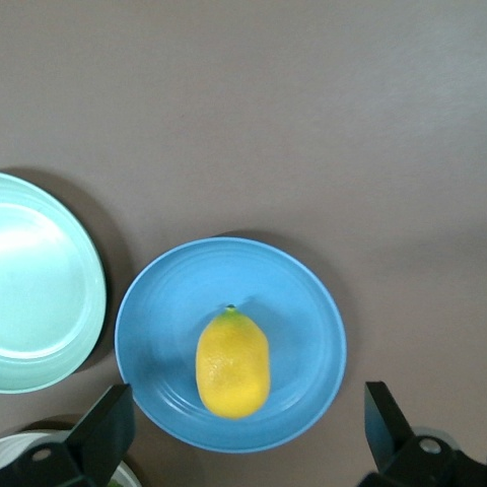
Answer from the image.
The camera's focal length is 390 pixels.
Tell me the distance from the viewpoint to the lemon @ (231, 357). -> 29.5 centimeters
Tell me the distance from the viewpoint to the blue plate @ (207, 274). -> 33.5 centimeters
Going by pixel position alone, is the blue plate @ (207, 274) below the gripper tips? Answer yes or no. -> No
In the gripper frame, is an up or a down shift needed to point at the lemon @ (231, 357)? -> Down
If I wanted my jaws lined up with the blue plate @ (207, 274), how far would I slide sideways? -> Left 4.6 centimeters
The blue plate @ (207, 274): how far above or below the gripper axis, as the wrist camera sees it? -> Up 1.5 centimeters
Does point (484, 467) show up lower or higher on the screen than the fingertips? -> Lower
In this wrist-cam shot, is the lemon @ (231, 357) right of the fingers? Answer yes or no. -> No
